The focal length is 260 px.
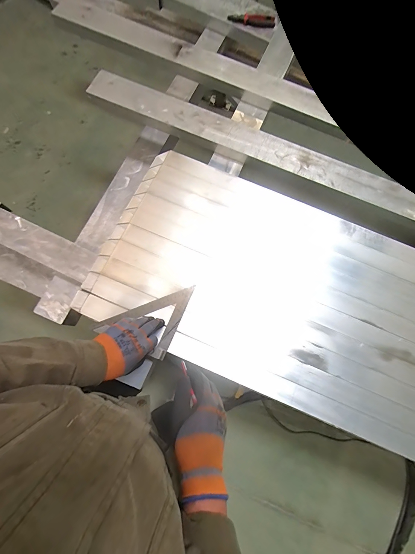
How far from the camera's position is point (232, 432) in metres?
1.271

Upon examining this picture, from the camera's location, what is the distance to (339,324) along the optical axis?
0.640 metres

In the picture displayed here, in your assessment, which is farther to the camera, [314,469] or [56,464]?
[314,469]

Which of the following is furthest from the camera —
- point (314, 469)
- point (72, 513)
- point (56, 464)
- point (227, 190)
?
point (314, 469)

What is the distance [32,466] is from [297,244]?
0.671m

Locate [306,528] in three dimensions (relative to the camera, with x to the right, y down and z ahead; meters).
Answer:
(0.436, 1.105, 1.168)

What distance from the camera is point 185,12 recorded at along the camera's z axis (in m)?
1.124

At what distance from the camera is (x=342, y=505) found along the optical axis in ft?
3.942

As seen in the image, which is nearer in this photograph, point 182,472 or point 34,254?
point 182,472

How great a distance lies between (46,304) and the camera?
80.8cm

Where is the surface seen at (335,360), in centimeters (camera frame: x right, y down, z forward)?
(30.1, 19.6, 61.6)

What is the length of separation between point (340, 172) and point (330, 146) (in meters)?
0.979

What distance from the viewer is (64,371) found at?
1.339ft

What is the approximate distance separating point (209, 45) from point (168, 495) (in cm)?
141.4

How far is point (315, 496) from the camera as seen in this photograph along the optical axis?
121.4 centimetres

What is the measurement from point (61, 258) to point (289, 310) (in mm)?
684

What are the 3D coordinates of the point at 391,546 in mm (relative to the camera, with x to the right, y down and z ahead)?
(814, 1187, 1170)

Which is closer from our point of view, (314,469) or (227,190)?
(227,190)

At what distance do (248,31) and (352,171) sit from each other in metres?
0.816

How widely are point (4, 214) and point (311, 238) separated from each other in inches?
36.45

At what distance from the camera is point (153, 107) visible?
76.5cm

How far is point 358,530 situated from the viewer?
118.5 centimetres

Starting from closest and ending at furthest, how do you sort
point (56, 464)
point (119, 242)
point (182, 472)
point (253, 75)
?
1. point (56, 464)
2. point (182, 472)
3. point (119, 242)
4. point (253, 75)
